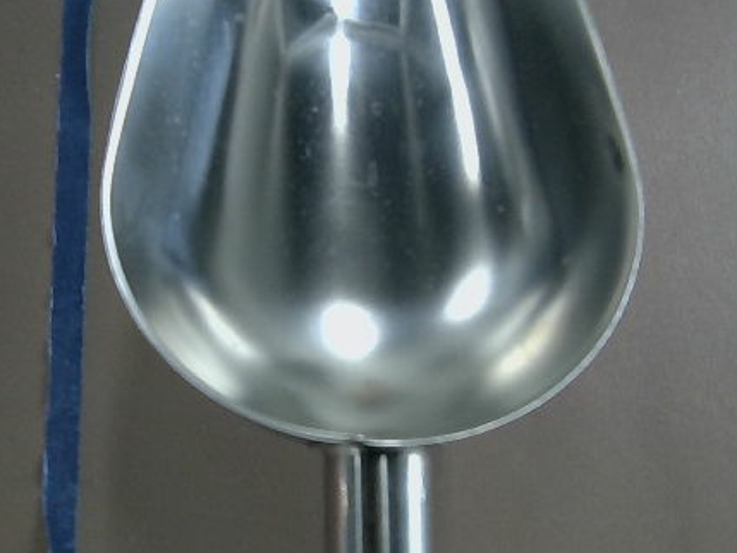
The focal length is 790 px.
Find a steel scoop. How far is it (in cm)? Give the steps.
Location: (371, 196)
Edge pixels: (129, 307), (622, 307)
Apparent size = 622 - 129 = 493 px
True size: about 8.9 cm
Distance = focal length * true size / apparent size = 790 * 8.9 / 493 = 14.3 cm
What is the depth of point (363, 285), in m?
0.145
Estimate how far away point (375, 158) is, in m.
0.155
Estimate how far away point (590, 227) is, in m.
0.150
